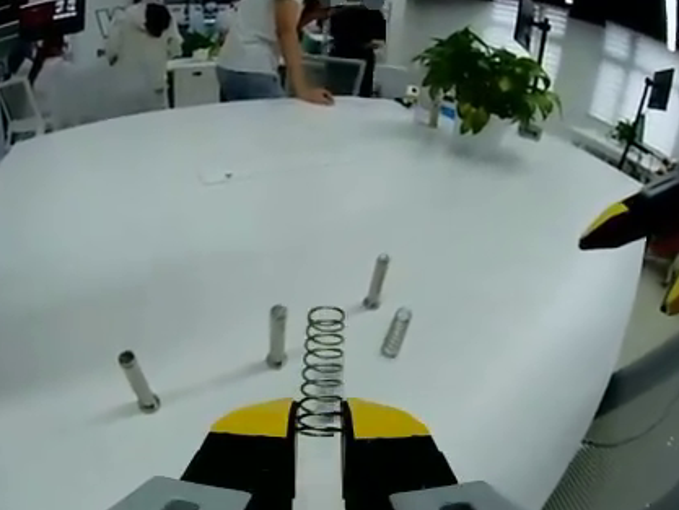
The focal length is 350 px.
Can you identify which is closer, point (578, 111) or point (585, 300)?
point (585, 300)

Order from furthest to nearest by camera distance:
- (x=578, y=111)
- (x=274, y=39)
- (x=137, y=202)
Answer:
(x=578, y=111), (x=274, y=39), (x=137, y=202)

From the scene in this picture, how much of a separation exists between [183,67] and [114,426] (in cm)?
297.7

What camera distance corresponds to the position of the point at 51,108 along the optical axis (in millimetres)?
728

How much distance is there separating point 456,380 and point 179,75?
9.879 feet

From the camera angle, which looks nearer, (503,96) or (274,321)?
(274,321)

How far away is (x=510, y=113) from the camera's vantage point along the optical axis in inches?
29.23

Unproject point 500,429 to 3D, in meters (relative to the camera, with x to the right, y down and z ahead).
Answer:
(0.129, 0.139, 0.228)

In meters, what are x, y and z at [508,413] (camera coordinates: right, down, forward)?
(0.141, 0.132, 0.240)

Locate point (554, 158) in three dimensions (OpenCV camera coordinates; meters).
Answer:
(0.808, -0.350, 1.072)

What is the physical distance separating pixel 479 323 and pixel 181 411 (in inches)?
11.17

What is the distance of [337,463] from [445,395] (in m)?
0.105

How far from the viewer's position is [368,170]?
0.629 m

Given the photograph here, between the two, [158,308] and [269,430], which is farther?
[158,308]

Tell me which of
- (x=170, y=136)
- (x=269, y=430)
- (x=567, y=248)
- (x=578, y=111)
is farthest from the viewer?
(x=578, y=111)

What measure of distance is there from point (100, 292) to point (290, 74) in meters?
1.118

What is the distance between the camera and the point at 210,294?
31.3 cm

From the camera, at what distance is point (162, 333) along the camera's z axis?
26.3cm

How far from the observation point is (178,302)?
0.973 ft

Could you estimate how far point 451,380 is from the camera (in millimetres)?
267

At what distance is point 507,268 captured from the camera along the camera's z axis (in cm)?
41.8

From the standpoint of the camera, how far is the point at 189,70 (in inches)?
94.35

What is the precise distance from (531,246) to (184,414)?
50.3 centimetres
